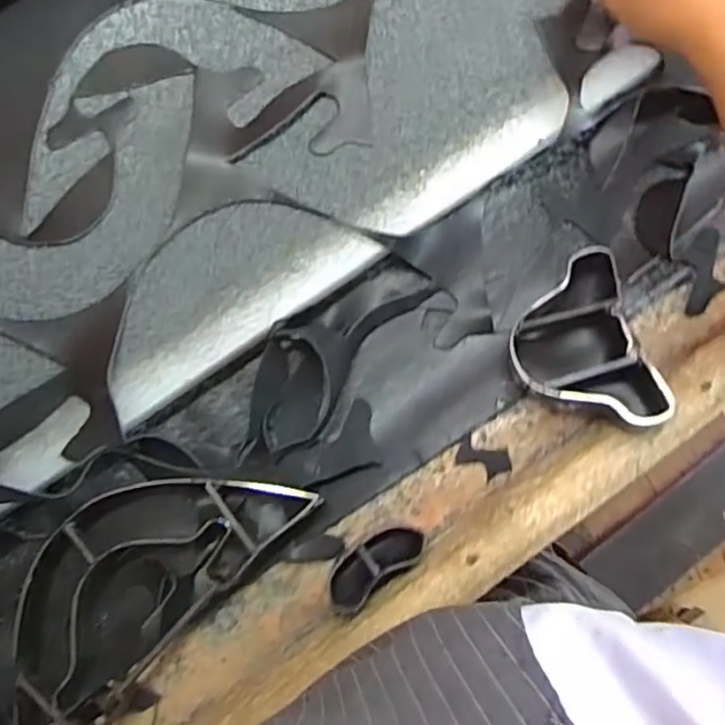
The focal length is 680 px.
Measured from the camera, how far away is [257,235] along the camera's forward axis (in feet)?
1.588

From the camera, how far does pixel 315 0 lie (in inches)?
19.51

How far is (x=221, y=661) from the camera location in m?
0.475

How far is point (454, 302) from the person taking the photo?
0.514 meters

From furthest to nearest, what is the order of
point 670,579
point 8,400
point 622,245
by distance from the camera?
point 670,579
point 622,245
point 8,400

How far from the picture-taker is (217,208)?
484 millimetres

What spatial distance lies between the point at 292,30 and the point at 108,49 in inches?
5.22

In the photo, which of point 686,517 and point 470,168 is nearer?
point 470,168

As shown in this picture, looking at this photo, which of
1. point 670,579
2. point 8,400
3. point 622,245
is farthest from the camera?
point 670,579

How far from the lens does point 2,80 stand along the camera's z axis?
476 mm

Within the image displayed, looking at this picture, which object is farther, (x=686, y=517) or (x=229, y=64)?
(x=686, y=517)

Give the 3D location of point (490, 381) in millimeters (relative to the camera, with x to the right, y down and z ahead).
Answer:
(95, 14, 501)

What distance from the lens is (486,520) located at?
1.522 ft

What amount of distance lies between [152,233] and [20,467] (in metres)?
0.184

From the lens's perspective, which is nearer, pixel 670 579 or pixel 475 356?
pixel 475 356

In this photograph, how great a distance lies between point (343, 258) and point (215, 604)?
0.857 ft

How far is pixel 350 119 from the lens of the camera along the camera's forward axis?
1.606ft

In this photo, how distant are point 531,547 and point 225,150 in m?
0.347

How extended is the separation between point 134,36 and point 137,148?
0.276 ft

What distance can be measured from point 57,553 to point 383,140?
0.377 m

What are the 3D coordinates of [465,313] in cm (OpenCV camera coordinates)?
(7.8, -3.7, 51.4)

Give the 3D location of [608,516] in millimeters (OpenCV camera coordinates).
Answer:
(501, 314, 1378)

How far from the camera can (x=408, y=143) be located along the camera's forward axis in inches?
19.36
